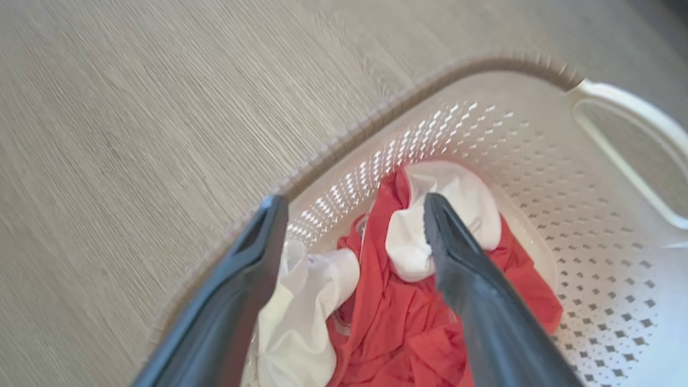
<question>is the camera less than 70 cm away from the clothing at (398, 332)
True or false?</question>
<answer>true</answer>
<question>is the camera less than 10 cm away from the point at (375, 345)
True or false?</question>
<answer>false</answer>
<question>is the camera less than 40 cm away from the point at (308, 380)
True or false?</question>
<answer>true</answer>
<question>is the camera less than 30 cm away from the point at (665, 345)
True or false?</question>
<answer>true</answer>
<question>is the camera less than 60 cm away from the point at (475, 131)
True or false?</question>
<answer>true</answer>
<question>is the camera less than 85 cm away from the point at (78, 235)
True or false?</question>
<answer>true</answer>
